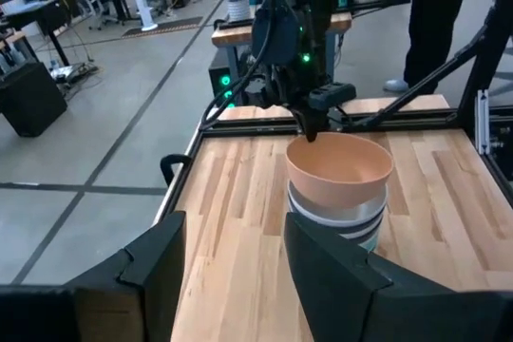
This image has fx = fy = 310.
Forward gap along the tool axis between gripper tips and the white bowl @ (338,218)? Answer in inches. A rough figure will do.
12
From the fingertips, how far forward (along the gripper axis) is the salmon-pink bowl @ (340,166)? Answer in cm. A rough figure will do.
36
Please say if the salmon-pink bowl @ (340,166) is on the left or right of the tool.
right
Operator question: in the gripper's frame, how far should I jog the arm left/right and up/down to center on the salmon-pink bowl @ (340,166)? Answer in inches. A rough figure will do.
right 7, down 4
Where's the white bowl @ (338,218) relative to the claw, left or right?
right
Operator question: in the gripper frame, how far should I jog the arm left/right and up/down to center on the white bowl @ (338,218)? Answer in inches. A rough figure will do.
right 7, down 6
